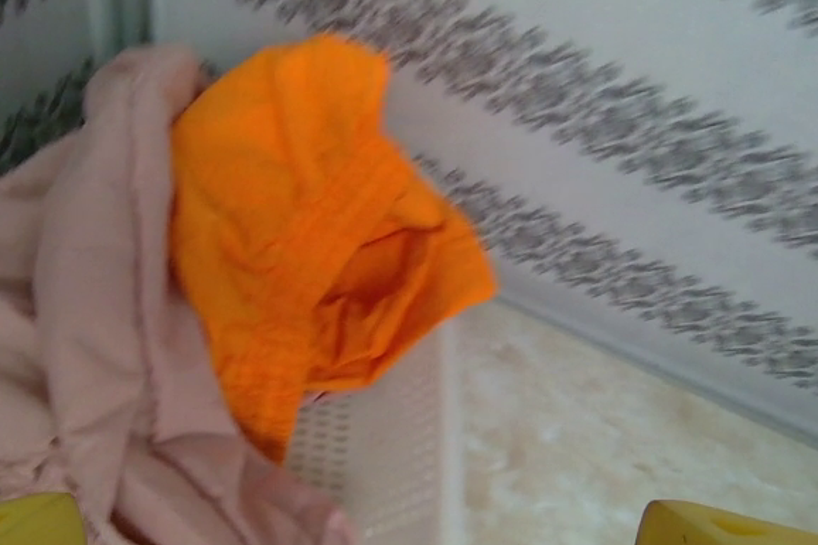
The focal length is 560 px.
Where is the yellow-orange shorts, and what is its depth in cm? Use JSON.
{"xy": [295, 247], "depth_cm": 35.3}
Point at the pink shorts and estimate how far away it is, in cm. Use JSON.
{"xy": [68, 333], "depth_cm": 24.7}
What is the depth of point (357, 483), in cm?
41.5
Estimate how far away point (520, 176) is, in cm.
48.1
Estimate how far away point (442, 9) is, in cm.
39.8
